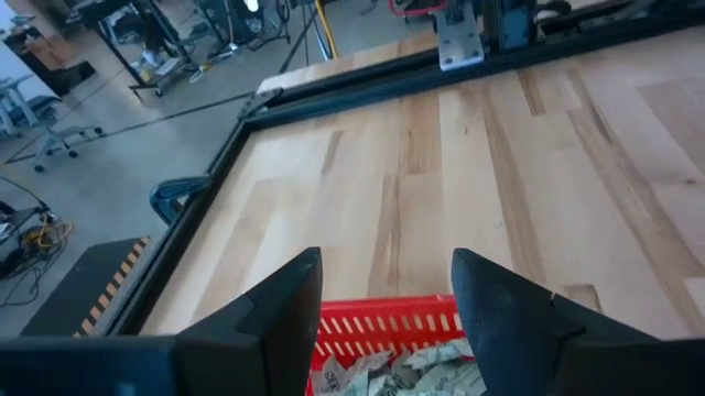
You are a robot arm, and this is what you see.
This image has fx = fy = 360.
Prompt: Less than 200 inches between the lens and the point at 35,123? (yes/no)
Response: yes

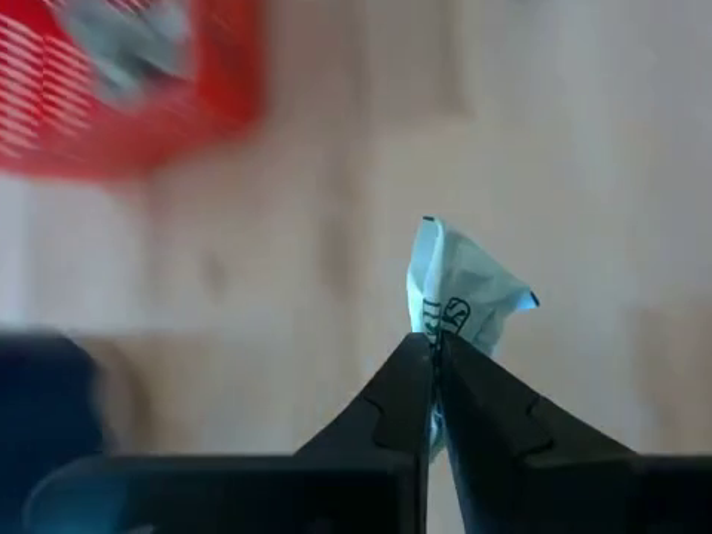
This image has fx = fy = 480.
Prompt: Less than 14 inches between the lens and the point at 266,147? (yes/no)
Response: yes

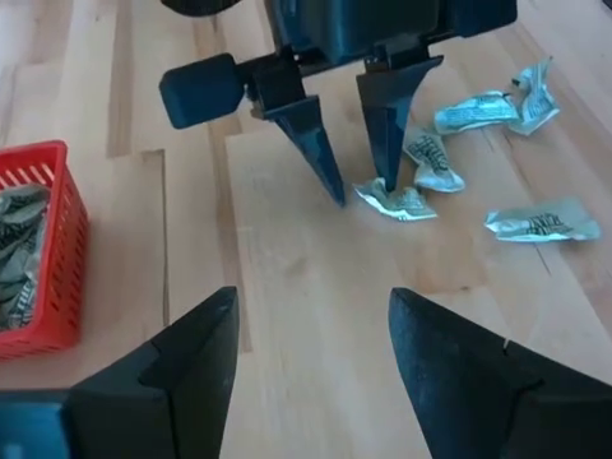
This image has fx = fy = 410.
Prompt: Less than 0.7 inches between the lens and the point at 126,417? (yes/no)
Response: no

